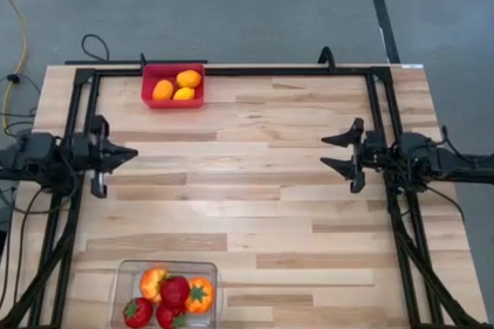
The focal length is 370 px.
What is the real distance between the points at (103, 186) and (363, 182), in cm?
58.2
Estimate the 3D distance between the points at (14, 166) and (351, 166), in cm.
74.6
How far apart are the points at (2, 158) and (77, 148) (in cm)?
20.6
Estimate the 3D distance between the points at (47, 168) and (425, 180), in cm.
87.9
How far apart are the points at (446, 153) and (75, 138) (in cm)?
83.1
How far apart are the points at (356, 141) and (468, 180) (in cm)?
29.8
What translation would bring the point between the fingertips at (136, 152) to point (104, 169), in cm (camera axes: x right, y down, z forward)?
-6.2, 3.4, -3.2
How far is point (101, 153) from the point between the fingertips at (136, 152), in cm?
7.9
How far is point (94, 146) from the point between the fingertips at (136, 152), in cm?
9.4
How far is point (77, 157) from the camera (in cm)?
77.0
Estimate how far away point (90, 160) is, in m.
0.81
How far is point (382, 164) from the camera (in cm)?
86.5
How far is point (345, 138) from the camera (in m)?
0.91
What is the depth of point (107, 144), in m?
0.83
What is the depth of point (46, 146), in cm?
74.9
